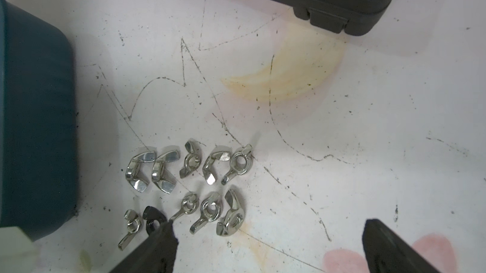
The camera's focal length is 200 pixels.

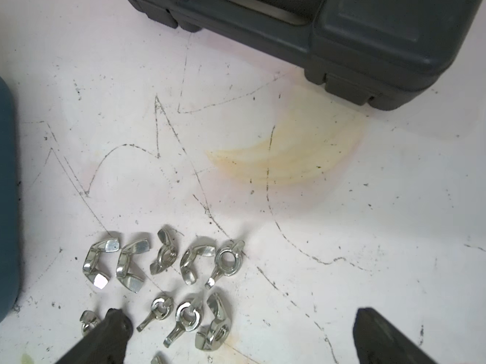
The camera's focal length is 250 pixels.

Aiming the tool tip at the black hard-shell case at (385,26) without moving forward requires 7.0 centimetres right and 9.8 centimetres up.
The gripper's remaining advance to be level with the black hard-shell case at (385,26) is 7.7 centimetres.
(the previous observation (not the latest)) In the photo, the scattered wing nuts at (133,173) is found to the left of the gripper.
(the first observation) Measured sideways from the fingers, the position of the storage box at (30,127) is 21.7 centimetres left.
